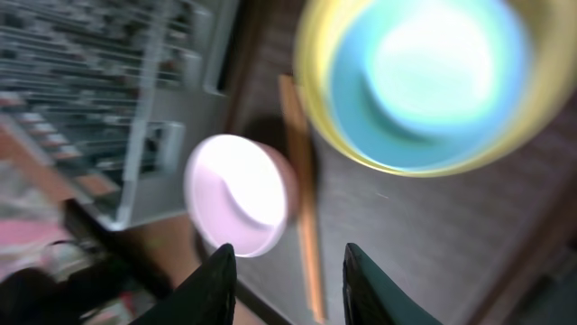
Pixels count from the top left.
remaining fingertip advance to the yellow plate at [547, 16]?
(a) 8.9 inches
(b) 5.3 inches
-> (b)
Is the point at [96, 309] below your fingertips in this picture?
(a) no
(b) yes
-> (b)
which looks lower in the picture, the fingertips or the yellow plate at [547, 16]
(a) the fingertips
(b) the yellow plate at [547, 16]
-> (a)
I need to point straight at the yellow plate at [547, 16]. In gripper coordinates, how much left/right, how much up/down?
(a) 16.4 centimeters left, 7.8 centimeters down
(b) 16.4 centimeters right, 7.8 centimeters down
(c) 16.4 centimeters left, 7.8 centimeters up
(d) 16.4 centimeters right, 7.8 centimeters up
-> (d)
